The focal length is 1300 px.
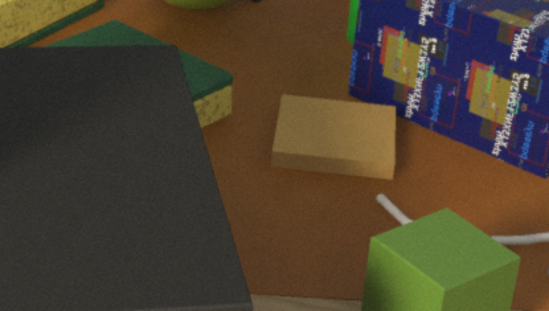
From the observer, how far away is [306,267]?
58.2cm

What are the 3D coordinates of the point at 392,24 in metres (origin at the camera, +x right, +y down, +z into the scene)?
(0.062, -0.069, 0.689)

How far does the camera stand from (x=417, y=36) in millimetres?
682

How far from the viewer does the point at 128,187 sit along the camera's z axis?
48.4 cm

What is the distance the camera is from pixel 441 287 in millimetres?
503

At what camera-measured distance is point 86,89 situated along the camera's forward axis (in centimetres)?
54.8

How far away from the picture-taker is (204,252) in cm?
45.2

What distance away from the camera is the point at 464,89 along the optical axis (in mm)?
674

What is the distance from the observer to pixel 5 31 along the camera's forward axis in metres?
0.726

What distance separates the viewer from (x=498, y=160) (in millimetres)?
677
